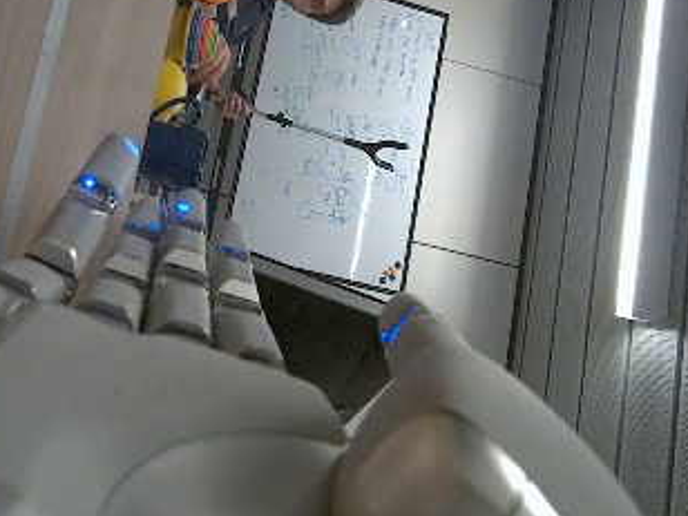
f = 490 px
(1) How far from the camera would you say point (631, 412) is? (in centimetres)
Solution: ~184.8 cm
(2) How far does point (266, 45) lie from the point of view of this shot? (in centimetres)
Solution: ~203.7 cm
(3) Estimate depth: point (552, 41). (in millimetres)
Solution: ~2649 mm
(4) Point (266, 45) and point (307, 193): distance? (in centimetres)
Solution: ~61.1 cm
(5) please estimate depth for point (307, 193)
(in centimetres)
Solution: ~206.9 cm
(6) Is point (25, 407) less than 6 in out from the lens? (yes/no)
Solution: Yes
